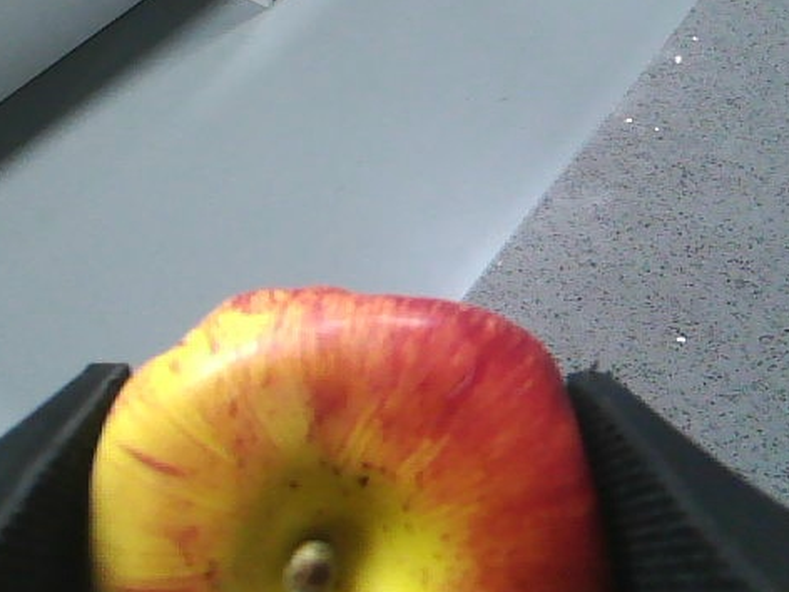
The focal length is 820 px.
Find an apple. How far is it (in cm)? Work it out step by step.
Pixel: (340, 469)
Opposite edges: (94, 468), (587, 468)
Apparent span = 587 - 94 = 493 px
Physical span: about 5.8 cm
Distance from the camera = focal length * physical span / apparent span = 820 * 5.8 / 493 = 9.6 cm
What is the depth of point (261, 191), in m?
1.750
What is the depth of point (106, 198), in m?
1.769
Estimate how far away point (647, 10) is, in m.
2.036
